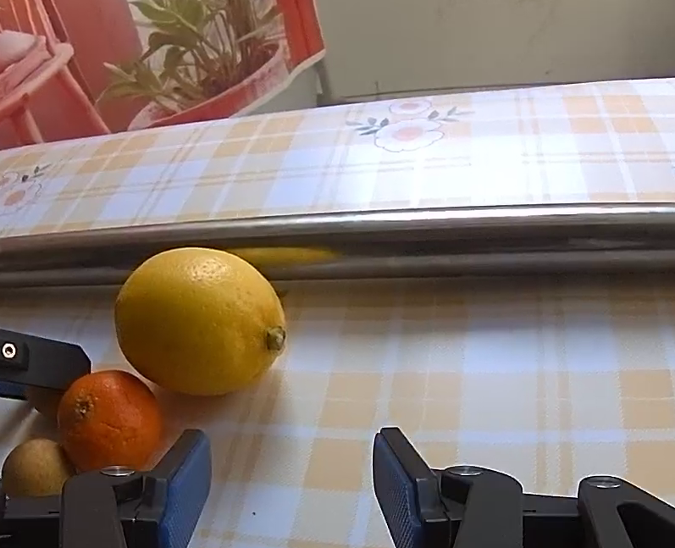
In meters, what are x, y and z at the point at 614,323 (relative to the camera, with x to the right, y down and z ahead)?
(0.104, 0.018, 0.220)

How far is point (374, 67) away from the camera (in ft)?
4.415

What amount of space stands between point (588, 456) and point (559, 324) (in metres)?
0.056

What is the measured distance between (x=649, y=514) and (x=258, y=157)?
0.314 metres

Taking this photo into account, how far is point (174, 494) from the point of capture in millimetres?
101

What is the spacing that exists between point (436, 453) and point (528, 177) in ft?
0.511

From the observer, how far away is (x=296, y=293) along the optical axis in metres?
0.267

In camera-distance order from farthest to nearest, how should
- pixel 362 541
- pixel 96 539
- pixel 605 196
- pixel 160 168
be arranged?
pixel 160 168
pixel 605 196
pixel 362 541
pixel 96 539

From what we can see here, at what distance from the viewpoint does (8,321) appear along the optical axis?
29.7 centimetres

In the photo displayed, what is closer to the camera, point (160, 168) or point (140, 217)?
point (140, 217)

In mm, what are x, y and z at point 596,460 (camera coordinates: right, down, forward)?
(83, 58, 183)

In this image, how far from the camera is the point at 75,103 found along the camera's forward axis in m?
0.834

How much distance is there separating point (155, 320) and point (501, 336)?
12.4cm

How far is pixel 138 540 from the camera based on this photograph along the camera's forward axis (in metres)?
0.090

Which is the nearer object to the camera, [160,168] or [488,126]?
[488,126]

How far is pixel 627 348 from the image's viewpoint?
0.210m

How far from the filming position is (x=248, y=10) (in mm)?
1012

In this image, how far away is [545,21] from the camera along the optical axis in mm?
1217

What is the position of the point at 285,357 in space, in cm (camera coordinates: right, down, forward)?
(-2.0, 3.2, 24.3)

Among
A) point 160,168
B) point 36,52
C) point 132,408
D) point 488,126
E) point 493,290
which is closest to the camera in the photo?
point 132,408

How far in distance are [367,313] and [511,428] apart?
0.077 m

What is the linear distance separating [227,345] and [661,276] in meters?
0.169

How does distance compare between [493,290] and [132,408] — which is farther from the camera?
[493,290]
